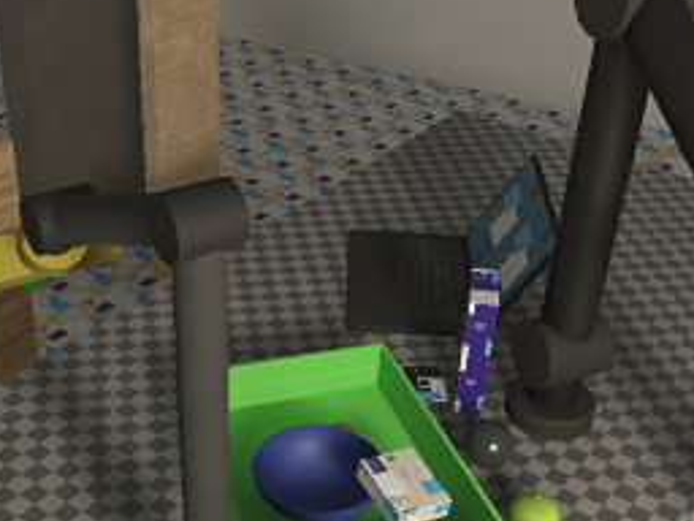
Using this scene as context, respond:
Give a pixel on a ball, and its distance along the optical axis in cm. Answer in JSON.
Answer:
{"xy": [489, 443], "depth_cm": 141.2}

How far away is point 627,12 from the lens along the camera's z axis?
1208 millimetres

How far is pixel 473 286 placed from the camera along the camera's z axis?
4.917 ft

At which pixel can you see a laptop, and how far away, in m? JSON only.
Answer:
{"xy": [440, 264], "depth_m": 1.888}

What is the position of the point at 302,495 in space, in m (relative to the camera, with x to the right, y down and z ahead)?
(-0.057, 0.300, 1.373)

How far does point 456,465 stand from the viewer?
4.435ft

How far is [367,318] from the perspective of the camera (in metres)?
1.729

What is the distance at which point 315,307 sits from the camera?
1.770 meters

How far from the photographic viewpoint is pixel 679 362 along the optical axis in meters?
1.699

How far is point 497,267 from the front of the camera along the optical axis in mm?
1787

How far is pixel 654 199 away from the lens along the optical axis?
2182mm
